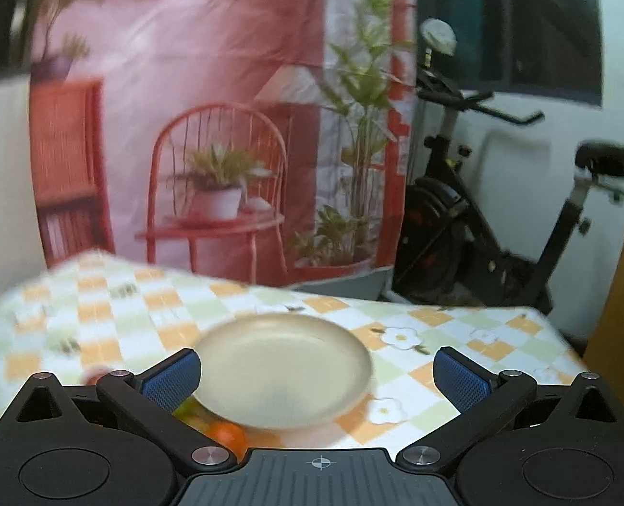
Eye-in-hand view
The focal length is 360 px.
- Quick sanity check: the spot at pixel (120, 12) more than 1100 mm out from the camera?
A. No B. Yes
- A. No
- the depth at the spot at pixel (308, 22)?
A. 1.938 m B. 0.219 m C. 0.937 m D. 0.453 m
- C. 0.937 m
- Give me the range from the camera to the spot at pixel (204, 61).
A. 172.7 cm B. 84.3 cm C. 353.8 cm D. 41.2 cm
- B. 84.3 cm
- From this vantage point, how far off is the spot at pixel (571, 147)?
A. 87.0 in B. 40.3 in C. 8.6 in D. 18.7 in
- B. 40.3 in
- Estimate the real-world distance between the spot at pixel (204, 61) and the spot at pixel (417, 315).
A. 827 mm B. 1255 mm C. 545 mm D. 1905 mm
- A. 827 mm
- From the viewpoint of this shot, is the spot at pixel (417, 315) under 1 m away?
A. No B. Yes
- B. Yes
